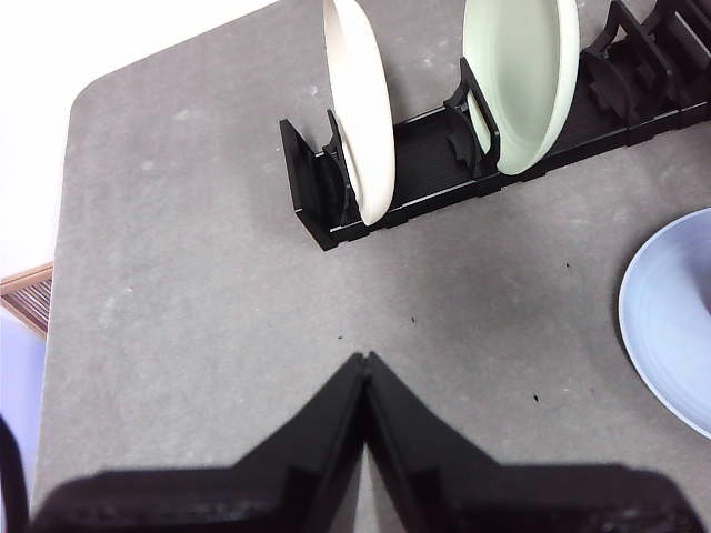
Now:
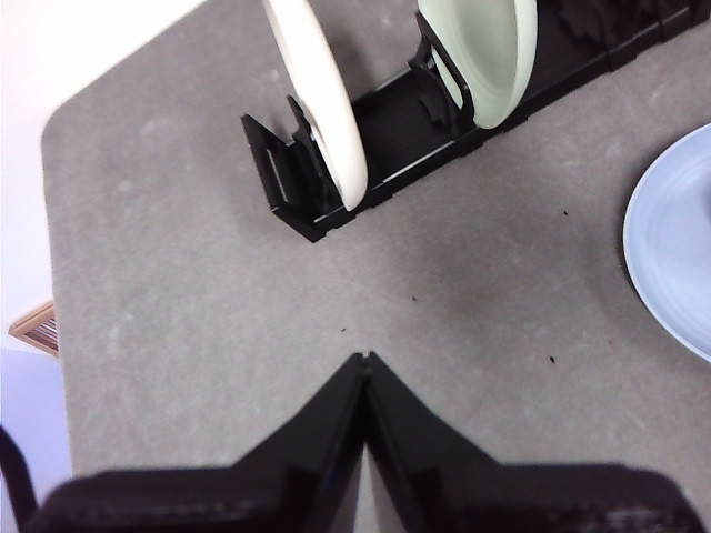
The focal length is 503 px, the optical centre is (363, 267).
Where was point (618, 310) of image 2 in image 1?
[604, 362]
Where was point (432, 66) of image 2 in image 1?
[465, 109]
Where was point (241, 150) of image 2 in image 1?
[269, 152]
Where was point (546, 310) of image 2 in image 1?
[536, 351]
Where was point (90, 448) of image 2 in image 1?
[63, 412]
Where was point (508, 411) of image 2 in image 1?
[486, 440]
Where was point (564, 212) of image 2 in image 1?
[567, 264]
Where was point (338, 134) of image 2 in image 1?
[378, 151]
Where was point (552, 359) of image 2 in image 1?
[536, 397]
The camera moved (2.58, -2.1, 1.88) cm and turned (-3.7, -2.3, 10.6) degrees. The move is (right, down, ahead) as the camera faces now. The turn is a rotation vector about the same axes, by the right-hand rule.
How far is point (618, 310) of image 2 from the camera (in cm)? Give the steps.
In image 1: (604, 362)
Lens distortion: small
Without the rotation = (604, 362) rotated by (3.7, 2.3, -10.6) degrees = (638, 282)
Disparity in y = 282 - 310 = -28 px
Pixels from centre = 282 - 267 = 15 px
Depth = (focal length * move down - pixels from centre * move ahead) / disparity = (503 * (-2.1) - 15 * 1.88) / (-28) = (-1056.3 - 28.2) / (-28) = -1084.5 / (-28) = 38.7 cm
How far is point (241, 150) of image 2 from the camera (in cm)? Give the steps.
In image 1: (269, 152)
Lens distortion: small
Without the rotation = (269, 152) rotated by (3.7, 2.3, -10.6) degrees = (266, 136)
Disparity in x = 266 - 241 = 25 px
Pixels from centre = 266 - 363 = -97 px
Depth = (focal length * move right - pixels from centre * move ahead) / disparity = (503 * 2.58 - (-97) * 1.88) / 25 = (1297.74 - (-182.36)) / 25 = 1480.1 / 25 = 59.2 cm
